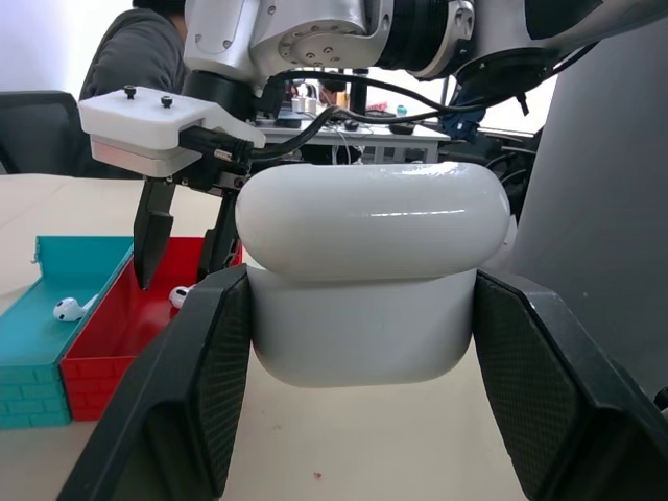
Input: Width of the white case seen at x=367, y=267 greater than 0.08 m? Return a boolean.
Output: false
